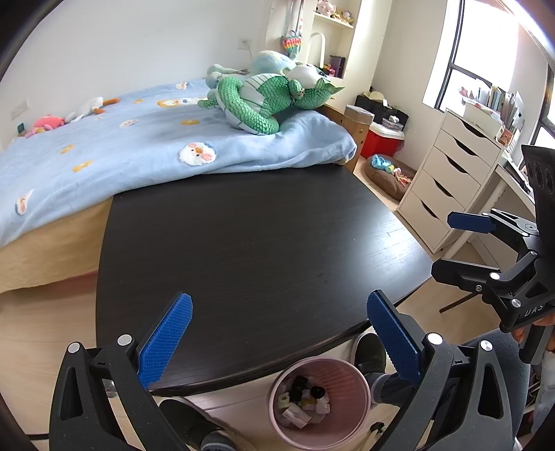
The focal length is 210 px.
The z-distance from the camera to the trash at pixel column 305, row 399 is 17.3 inches.
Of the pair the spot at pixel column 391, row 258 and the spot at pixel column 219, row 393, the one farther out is the spot at pixel column 219, row 393.
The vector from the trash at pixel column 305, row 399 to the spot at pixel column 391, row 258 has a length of 16.7 inches.
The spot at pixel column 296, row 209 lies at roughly 15.7 inches from the camera.
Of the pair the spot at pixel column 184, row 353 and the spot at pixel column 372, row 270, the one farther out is the spot at pixel column 372, row 270.
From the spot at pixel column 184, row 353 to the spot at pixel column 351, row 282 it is 9.9 inches.
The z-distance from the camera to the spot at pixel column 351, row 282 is 12.0 inches.
